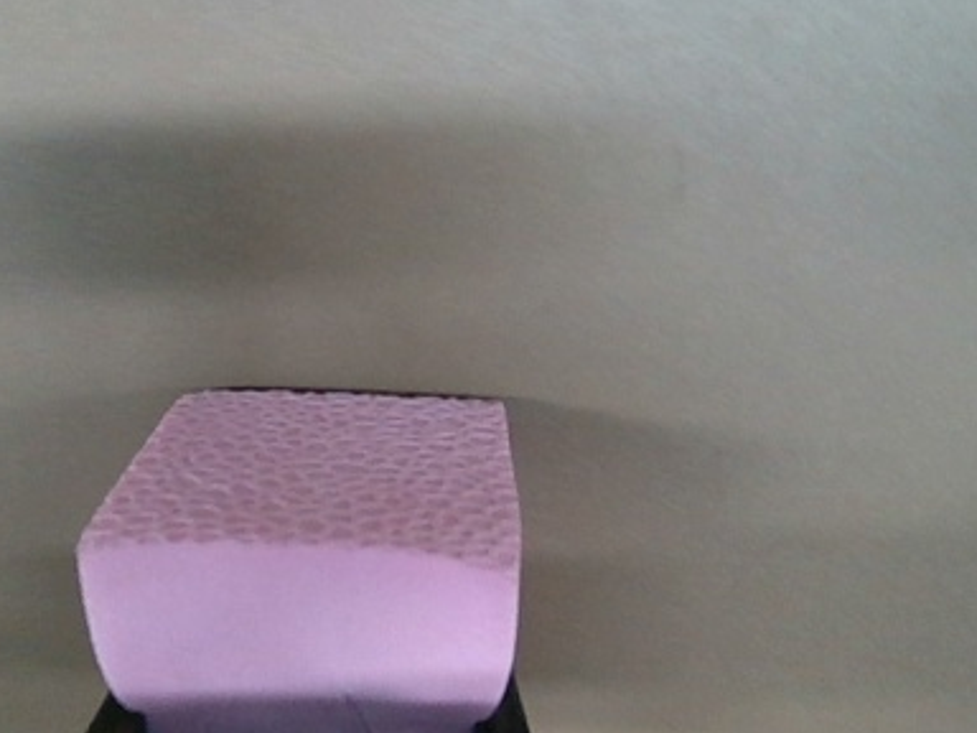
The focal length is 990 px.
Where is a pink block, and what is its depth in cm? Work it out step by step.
Pixel: (301, 561)
Edge pixels: (99, 654), (511, 669)
Span in the image = sqrt((511 - 99)^2 + (669 - 654)^2) = 412 px
Physical span: about 5.6 cm
Depth = focal length * physical span / span in the image = 990 * 5.6 / 412 = 13.5 cm
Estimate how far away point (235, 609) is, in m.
0.130
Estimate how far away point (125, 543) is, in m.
0.129
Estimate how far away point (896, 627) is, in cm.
18.9
